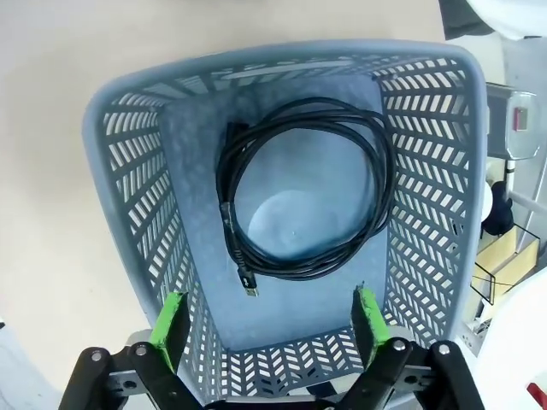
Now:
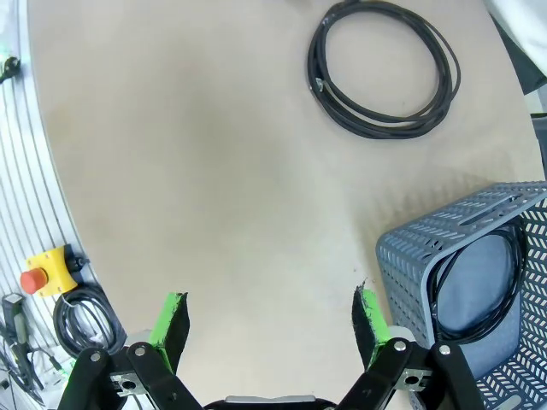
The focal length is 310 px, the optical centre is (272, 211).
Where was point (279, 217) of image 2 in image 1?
[56, 72]
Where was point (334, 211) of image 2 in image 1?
[112, 67]
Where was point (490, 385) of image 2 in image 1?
[329, 349]
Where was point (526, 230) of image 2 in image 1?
[398, 142]
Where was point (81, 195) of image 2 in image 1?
out of view
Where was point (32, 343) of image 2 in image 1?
out of view
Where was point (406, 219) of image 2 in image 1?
hidden
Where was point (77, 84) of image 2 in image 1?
out of view
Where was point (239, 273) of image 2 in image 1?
[18, 134]
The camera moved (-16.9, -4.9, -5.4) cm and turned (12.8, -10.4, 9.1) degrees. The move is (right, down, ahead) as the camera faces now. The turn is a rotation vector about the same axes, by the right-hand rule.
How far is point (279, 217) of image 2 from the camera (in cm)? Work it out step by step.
Same point in image 1: (56, 72)
Lens distortion: too large to triangulate
Depth ≈ 31.2 cm
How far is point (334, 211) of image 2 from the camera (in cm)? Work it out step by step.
Same point in image 1: (112, 67)
Lens distortion: too large to triangulate
Depth ≈ 31.3 cm
